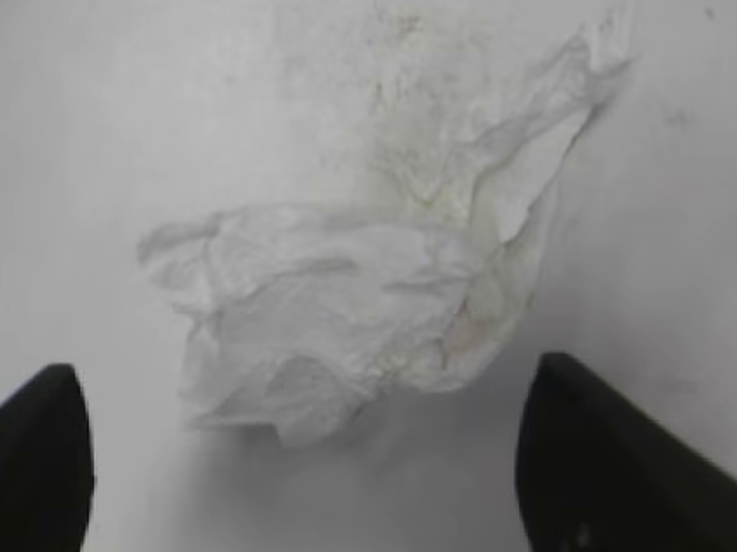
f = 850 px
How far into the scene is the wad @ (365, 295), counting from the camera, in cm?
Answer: 18.2 centimeters
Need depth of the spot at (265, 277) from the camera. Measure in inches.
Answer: 7.2 inches
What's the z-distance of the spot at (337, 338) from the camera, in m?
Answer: 0.179 meters
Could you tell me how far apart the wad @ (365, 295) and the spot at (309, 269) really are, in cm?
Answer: 1.3 centimeters
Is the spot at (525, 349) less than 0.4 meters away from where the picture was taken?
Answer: Yes
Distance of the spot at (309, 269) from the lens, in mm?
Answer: 183 millimeters
